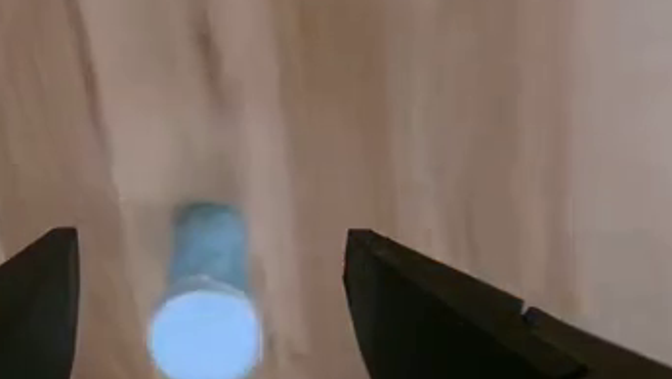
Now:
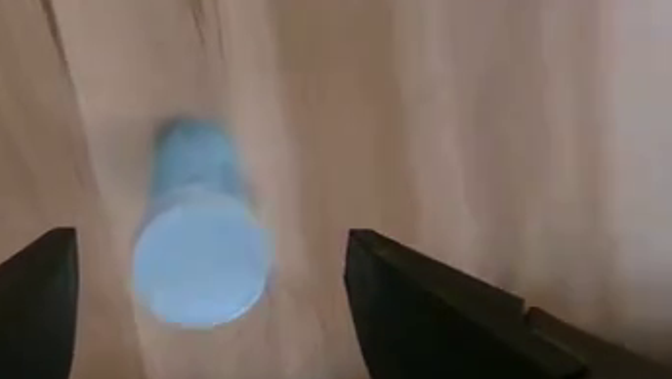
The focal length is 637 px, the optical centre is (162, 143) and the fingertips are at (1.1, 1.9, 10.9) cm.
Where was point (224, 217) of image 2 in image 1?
[233, 295]
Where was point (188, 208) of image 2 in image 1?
[202, 286]
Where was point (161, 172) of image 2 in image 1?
[180, 249]
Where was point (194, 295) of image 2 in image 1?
[203, 361]
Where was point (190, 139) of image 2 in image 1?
[206, 222]
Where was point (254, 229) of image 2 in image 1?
[259, 303]
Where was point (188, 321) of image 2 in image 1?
out of view
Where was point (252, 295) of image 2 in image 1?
[255, 359]
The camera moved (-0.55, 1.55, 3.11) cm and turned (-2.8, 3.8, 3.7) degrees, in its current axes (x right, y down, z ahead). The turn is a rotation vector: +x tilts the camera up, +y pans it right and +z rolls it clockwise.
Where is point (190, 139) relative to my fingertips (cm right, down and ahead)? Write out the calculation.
Match in image 1: (206, 222)
Lens distortion: small
With the camera's turn undone = (206, 222) rotated by (2.8, -3.8, -3.7) degrees = (168, 189)
Disparity in y = 189 - 139 = 50 px
Pixels from centre = 189 - 143 = 46 px
Depth = (focal length * move down - pixels from centre * move ahead) / disparity = (637 * 1.55 - 46 * 3.11) / 50 = (987.35 - 143.06) / 50 = 844.29 / 50 = 16.9 cm
Right of the camera = (x - centre x) * depth / focal length = (190 - 162) * 16.9 / 637 = 0.7 cm
Down from the camera = (y - centre y) * depth / focal length = (139 - 143) * 16.9 / 637 = -0.1 cm
From the fingertips = (right, down, depth) - fingertips = (0.7, -0.1, 16.9) - (1.1, 1.9, 10.9) = (-0.4, -2.0, 6.0) cm
Would closing now pinch that exact spot? no
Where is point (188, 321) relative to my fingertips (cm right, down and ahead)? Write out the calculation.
Match in image 1: out of view, so can't triangulate
Depth by eye: about 12.4 cm
Right of the camera = (x - centre x) * depth / focal length = (188 - 162) * 12.4 / 637 = 0.5 cm
Down from the camera = (y - centre y) * depth / focal length = (321 - 143) * 12.4 / 637 = 3.5 cm
From the fingertips = (right, down, depth) - fingertips = (0.5, 3.5, 12.4) - (1.1, 1.9, 10.9) = (-0.6, 1.6, 1.5) cm
Would closing now pinch that exact spot? no
